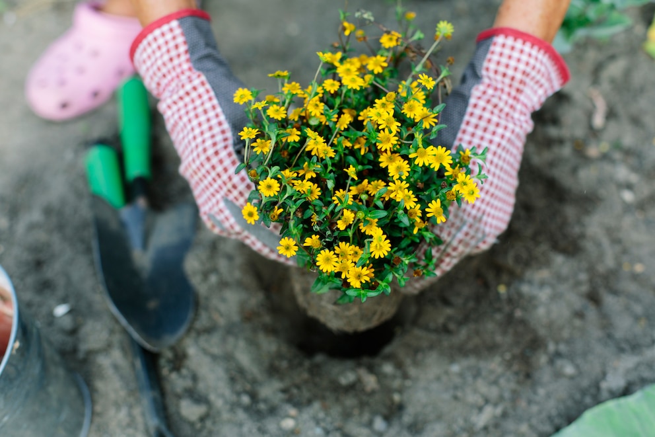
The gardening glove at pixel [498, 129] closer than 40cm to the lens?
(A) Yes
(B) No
(B) No
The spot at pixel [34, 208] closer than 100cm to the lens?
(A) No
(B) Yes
(B) Yes
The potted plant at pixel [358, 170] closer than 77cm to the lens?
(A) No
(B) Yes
(B) Yes
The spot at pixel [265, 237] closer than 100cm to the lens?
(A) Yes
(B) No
(A) Yes
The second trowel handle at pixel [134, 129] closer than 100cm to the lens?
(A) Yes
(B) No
(A) Yes
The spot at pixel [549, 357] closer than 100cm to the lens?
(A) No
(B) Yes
(B) Yes
